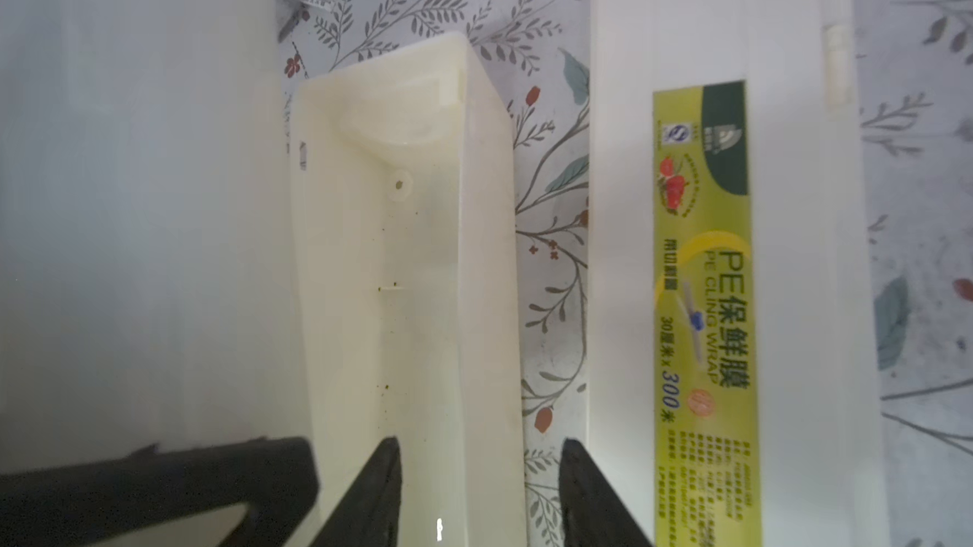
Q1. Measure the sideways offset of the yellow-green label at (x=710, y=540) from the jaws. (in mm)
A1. right: 73

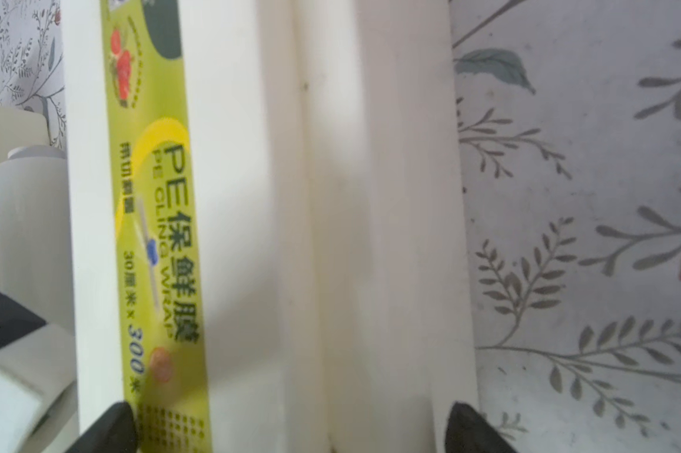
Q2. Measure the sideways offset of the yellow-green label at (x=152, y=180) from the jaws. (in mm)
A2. left: 35

